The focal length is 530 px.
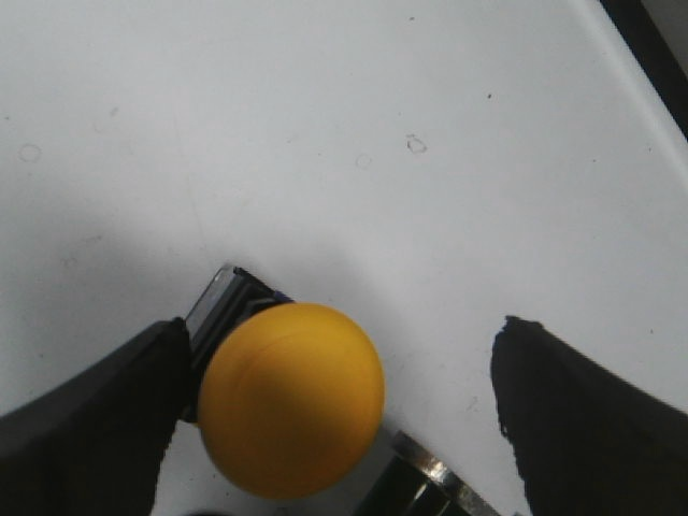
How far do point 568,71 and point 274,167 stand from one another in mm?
143

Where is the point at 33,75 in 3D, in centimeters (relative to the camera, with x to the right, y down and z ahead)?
(-9.0, -4.6, 15.3)

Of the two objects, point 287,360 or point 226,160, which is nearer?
point 287,360

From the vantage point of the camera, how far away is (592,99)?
24.2cm

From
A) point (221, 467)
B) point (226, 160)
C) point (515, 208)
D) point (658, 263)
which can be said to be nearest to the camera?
point (221, 467)

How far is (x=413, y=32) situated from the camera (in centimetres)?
20.4

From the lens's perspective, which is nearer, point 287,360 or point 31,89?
point 287,360

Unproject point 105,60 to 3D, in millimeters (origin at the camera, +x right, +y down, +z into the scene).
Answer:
(-72, -52, 161)

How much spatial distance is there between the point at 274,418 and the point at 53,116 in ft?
0.37

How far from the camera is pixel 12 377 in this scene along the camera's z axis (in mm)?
151

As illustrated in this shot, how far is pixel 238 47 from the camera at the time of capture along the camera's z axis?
177 mm

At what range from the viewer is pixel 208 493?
0.566 ft

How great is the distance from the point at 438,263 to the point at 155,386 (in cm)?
13.2

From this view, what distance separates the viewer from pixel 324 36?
18.9cm

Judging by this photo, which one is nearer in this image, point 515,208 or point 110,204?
point 110,204

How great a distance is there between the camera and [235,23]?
17.7 centimetres

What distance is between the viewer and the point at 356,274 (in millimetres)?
194

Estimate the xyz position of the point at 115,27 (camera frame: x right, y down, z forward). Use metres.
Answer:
(-0.070, -0.063, 0.162)

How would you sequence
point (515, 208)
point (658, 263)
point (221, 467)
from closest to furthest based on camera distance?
point (221, 467), point (515, 208), point (658, 263)

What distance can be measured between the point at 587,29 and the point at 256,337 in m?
0.22

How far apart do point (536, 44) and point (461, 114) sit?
0.05 meters

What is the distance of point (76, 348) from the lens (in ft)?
0.52

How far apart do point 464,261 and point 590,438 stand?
0.437ft
